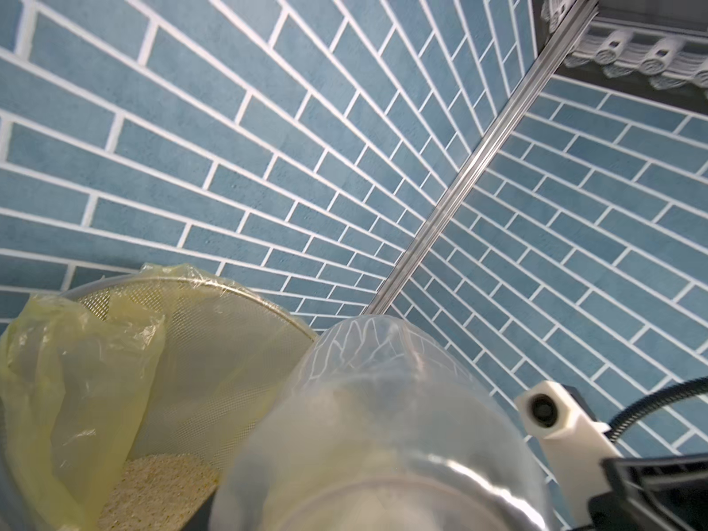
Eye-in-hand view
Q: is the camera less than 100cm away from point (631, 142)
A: yes
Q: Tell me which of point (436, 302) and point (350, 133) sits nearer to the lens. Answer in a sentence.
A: Comparing point (436, 302) and point (350, 133), the smaller distance from the camera belongs to point (350, 133).
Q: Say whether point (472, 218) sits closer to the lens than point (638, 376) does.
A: no
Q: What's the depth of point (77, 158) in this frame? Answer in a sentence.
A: The distance from the camera to point (77, 158) is 30.2cm.
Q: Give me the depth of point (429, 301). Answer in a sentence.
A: Point (429, 301) appears at a camera distance of 71.3cm.
